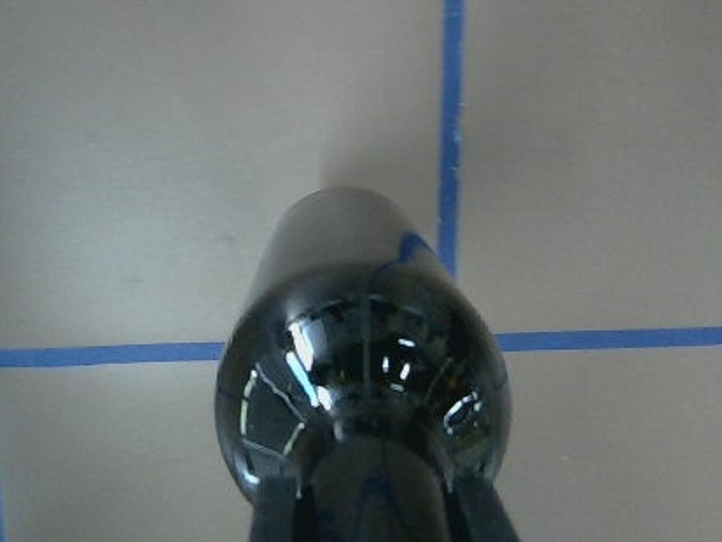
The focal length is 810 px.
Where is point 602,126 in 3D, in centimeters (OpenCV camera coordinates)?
(11.7, -7.0, 39.5)

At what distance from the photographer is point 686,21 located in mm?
383

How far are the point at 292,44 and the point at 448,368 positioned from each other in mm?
238

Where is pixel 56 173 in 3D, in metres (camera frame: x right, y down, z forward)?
(-0.149, -0.048, 0.388)

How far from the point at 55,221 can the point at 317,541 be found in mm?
308

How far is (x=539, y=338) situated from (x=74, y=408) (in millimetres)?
244

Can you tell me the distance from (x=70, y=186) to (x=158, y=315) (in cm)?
7.8

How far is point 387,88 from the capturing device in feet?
1.263

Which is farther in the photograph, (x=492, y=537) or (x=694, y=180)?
(x=694, y=180)

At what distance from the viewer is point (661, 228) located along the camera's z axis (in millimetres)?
410

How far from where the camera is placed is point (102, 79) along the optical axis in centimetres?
37.7

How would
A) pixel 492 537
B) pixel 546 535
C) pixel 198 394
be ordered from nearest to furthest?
pixel 492 537
pixel 198 394
pixel 546 535

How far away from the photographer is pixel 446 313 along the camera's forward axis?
0.192 m

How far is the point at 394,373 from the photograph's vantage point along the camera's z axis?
0.177 metres

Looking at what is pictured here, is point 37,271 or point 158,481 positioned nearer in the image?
point 37,271

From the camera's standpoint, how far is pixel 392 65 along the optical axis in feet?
1.254

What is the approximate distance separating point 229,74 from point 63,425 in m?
0.203

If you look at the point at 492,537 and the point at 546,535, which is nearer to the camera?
the point at 492,537

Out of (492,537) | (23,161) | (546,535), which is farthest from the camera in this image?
(546,535)

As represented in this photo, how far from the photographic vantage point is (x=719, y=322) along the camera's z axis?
0.424 meters

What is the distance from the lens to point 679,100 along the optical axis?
0.393m

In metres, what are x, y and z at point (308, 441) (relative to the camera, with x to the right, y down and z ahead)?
(-0.011, 0.035, 0.169)

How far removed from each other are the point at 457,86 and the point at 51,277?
22.3 cm
